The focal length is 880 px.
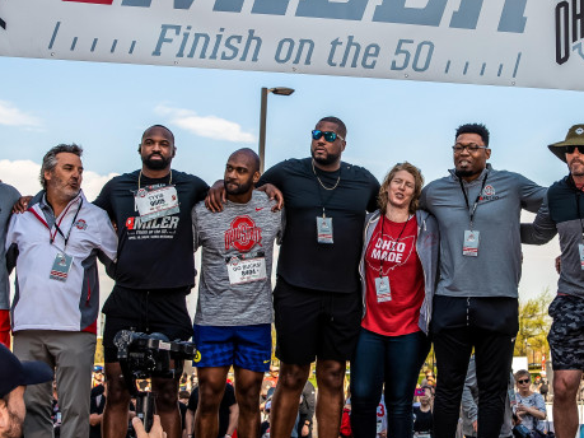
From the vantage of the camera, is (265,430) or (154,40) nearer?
(154,40)

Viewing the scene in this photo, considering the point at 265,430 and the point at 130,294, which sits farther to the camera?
the point at 265,430

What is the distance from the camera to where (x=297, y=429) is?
10.0 meters

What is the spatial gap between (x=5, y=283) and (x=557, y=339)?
3.05 meters

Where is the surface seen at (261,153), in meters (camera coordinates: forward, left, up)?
(12.45, 0.42, 0.92)

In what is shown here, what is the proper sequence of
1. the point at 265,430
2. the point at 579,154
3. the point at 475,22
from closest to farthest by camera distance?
the point at 579,154 → the point at 475,22 → the point at 265,430

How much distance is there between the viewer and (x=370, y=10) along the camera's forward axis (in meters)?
5.61

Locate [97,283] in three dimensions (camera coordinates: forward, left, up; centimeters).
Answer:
(509, 107, -35)

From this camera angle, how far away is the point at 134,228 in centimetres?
498

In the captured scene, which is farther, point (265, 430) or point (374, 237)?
point (265, 430)

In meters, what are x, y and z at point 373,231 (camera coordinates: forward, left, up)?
(4.99, -0.46, -0.07)

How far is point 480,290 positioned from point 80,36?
9.38 ft

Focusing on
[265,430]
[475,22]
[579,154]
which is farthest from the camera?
[265,430]

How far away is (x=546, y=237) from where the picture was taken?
5.03 metres

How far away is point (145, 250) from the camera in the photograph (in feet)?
16.2

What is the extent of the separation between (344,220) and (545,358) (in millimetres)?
48282

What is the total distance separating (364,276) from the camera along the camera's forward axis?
16.3ft

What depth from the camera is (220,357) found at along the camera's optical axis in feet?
16.0

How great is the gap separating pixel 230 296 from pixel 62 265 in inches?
35.7

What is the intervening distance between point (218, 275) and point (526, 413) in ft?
20.0

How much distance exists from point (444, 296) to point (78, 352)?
200 centimetres

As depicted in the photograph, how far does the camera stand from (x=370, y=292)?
4.94 meters

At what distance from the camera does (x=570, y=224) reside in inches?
187
